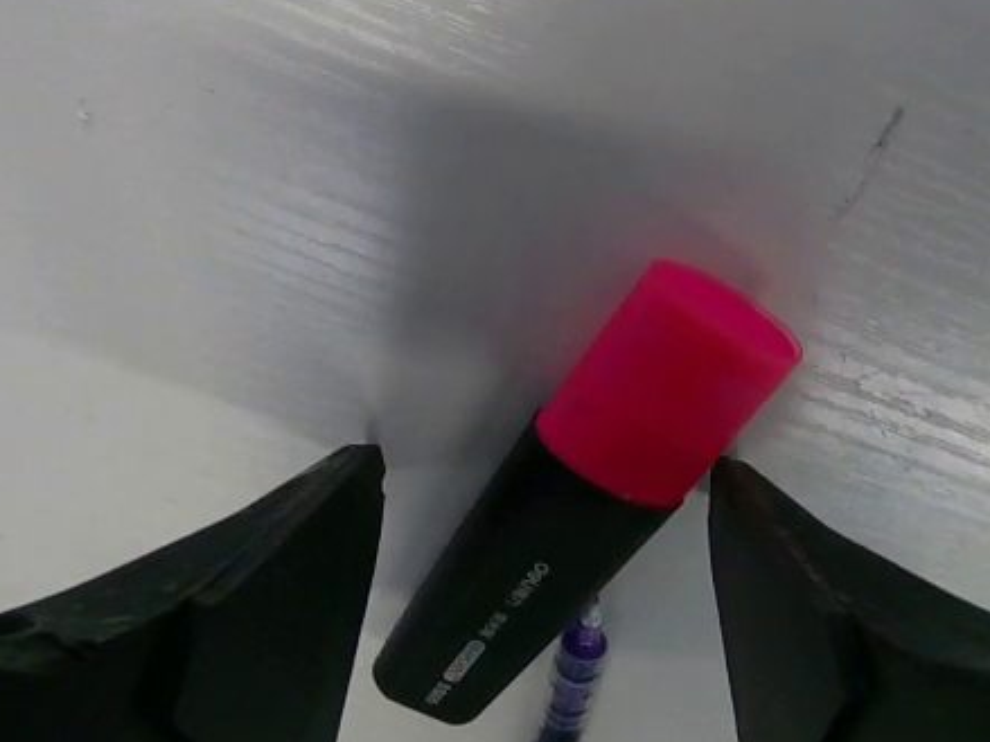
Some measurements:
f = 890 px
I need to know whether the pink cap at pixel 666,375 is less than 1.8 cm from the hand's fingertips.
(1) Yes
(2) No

2

